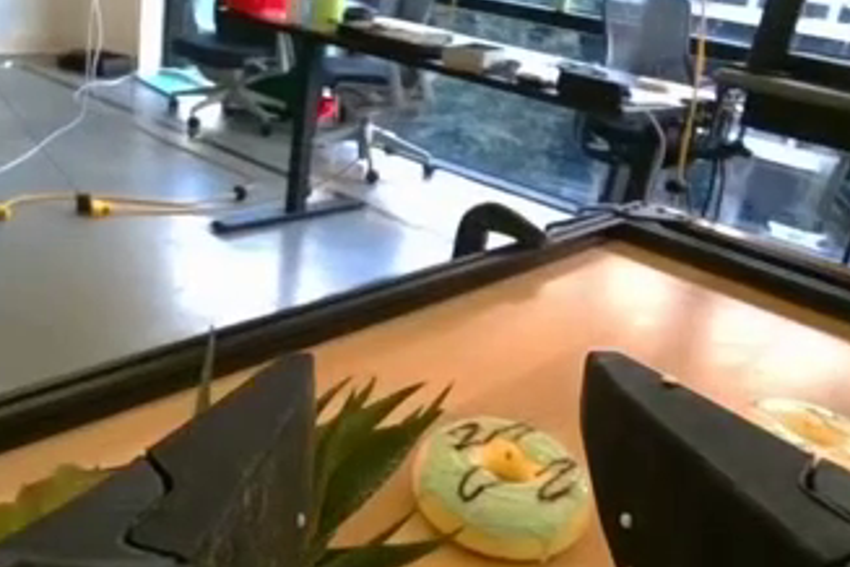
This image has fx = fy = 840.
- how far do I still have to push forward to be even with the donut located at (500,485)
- 220 mm.
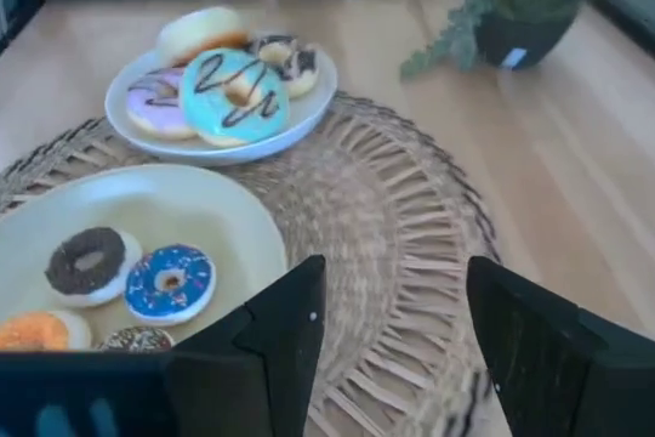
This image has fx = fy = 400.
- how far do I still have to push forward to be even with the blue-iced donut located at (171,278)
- 98 mm.
